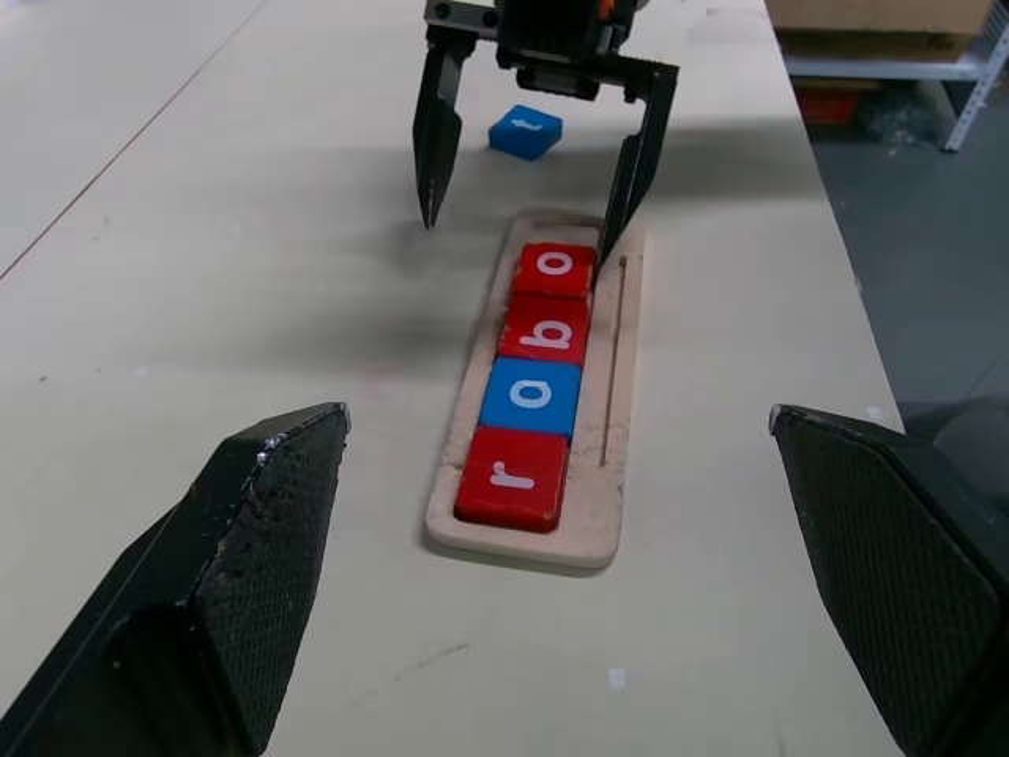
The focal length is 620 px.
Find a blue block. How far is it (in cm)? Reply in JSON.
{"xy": [527, 133], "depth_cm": 32.4}
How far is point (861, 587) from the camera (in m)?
0.08
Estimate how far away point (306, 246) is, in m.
0.28
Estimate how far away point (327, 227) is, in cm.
29.1
